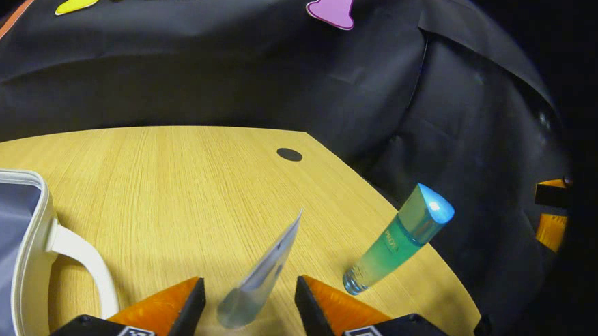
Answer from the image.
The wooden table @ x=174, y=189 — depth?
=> 0.241 m
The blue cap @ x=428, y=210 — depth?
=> 0.131 m
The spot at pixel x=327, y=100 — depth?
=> 0.568 m
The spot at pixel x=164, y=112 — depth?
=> 0.377 m
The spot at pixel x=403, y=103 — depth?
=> 0.623 m
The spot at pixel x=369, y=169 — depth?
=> 0.738 m
